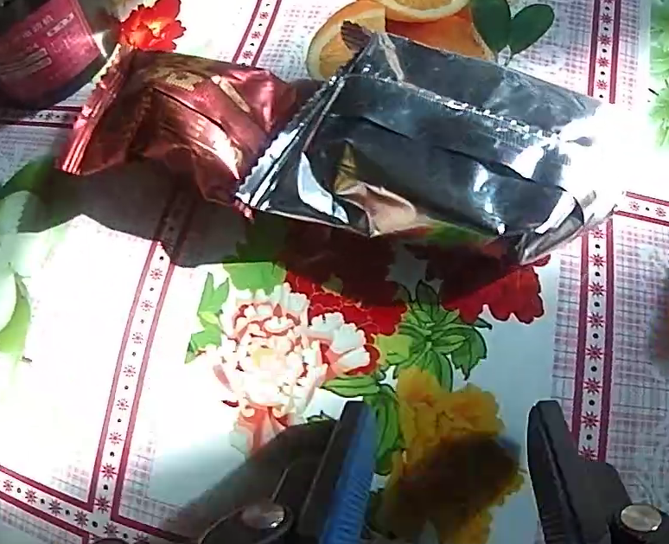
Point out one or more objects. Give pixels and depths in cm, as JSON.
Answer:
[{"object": "red pack", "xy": [177, 121], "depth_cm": 13.1}, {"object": "tabletop", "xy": [627, 320], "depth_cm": 13.0}, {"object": "silver pack", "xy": [428, 147], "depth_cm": 12.8}]

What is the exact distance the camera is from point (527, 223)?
12.0cm

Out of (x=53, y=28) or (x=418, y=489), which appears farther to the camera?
(x=53, y=28)

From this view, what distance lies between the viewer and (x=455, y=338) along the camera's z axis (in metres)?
0.134

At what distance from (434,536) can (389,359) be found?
1.82 inches

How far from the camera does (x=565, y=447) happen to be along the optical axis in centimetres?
9.1

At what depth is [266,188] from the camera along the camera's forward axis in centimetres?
13.3

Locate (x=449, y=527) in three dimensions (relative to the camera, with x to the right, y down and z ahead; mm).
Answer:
(26, 62, 116)

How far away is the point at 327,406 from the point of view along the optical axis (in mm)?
130

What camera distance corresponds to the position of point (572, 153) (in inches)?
5.06

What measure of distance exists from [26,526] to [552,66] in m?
0.219

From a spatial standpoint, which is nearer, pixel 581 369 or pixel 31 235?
pixel 581 369

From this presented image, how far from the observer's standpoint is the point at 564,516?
7.4cm

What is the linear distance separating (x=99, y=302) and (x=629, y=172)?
0.544 feet

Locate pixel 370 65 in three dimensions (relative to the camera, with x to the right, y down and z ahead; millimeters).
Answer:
(8, -56, 138)

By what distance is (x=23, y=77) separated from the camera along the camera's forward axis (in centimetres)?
16.0
